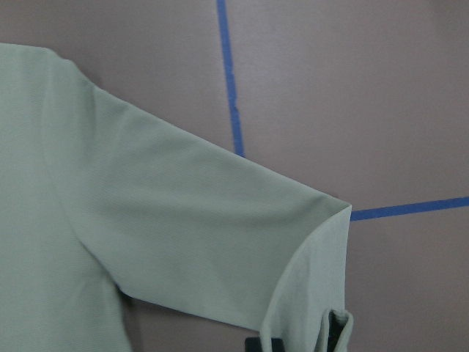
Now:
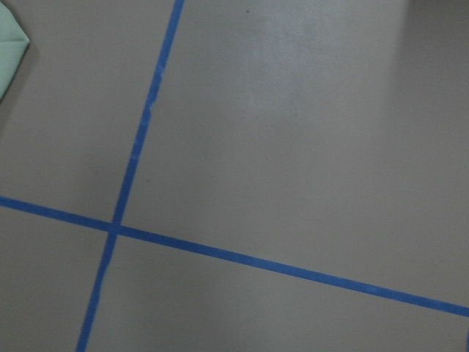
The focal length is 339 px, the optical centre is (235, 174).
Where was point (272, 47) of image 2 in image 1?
[322, 15]
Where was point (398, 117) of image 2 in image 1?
[456, 37]
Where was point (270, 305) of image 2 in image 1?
[423, 246]
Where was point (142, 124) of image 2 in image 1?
[235, 122]
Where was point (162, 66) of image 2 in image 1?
[232, 65]
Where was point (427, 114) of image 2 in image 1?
out of view
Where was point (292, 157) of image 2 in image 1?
[382, 103]
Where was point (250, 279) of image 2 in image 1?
[394, 228]
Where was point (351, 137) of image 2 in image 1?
[425, 67]
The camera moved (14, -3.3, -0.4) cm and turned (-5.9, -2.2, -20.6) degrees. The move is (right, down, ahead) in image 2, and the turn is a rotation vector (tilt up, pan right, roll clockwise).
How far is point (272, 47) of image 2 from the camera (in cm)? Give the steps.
Same point in image 1: (322, 15)
Lens distortion: small
Without the rotation = (322, 15) rotated by (5.9, 2.2, 20.6) degrees = (401, 15)
Disparity in x = 401 − 272 = 129 px
Pixels from centre = 401 − 235 = 166 px
Depth = (focal length × move right − pixels from centre × move ahead) / disparity = (339 × 14 − 166 × (-0.4)) / 129 = (4746 − (-66.4)) / 129 = 4812.4 / 129 = 37.3 cm
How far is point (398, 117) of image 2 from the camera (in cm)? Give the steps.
Same point in image 1: (456, 37)
Lens distortion: small
Without the rotation = (456, 37) rotated by (5.9, 2.2, 20.6) degrees = (527, 87)
Disparity in x = 527 − 398 = 129 px
Pixels from centre = 527 − 235 = 292 px
Depth = (focal length × move right − pixels from centre × move ahead) / disparity = (339 × 14 − 292 × (-0.4)) / 129 = (4746 − (-116.8)) / 129 = 4862.8 / 129 = 37.7 cm
